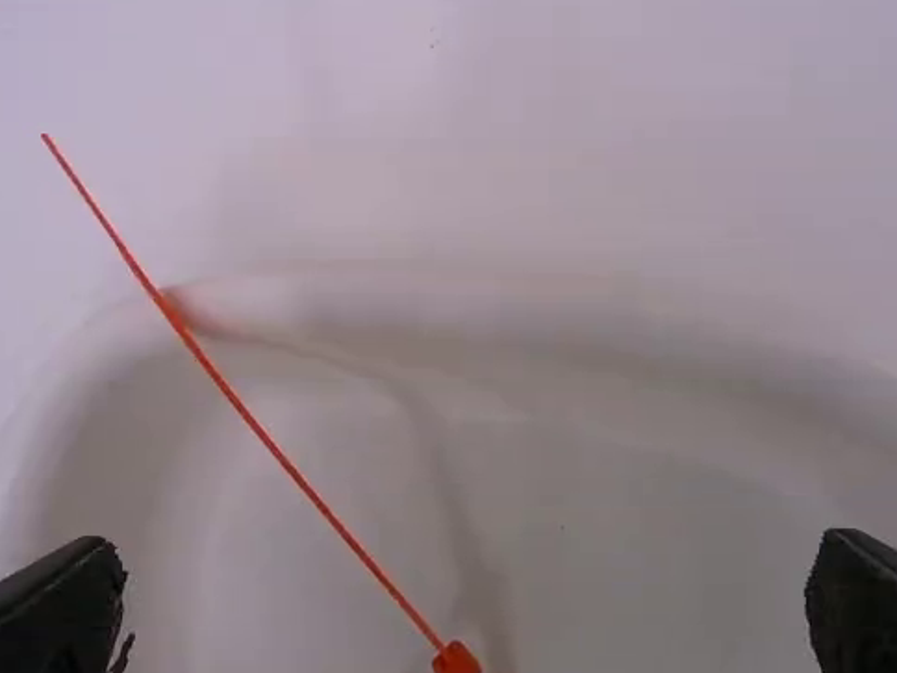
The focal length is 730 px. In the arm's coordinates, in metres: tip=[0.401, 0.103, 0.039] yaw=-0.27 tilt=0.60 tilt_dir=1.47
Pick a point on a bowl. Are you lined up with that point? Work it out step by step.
Bowl: pixel (705, 412)
Going straight down, the gripper lands at: (508, 506)
Offset right in the image: about 0.042 m
Offset up in the image: about 0.020 m
Image right, in the arm's axes = (cos(yaw), sin(yaw)) = (cos(-0.27), sin(-0.27)) = (0.964, -0.267)
Image up, in the arm's axes = (-sin(yaw), cos(yaw)) = (0.267, 0.964)
Move = offset right * image right + offset up * image up = 0.042 * (0.964, -0.267) + 0.020 * (0.267, 0.964) = (0.046, 0.008) m
New position = tip + move = (0.401, 0.103) + (0.046, 0.008) = (0.447, 0.111) m
Length of the move = sqrt(0.046^2 + 0.008^2) = 0.047 m
Lined up (within 0.02 m)? 0.047 >= 0.02, so no
